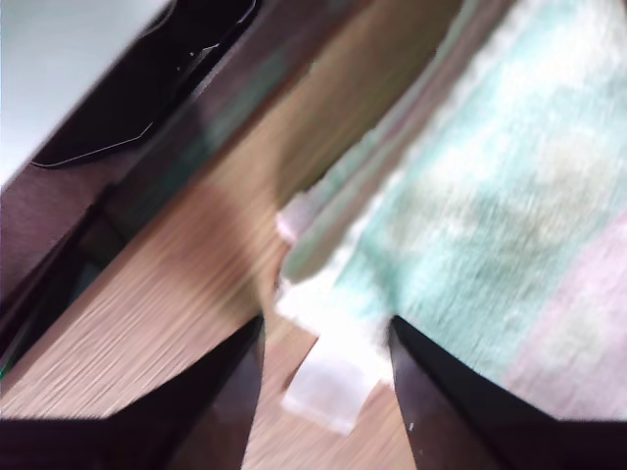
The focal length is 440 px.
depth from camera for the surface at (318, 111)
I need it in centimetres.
12.1 cm
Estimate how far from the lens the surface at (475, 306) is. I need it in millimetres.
137 mm
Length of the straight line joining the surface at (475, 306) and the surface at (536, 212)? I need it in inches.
1.4 in
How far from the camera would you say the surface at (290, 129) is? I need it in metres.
0.120 m
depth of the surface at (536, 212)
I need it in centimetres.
13.8 cm
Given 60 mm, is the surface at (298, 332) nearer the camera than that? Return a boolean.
False
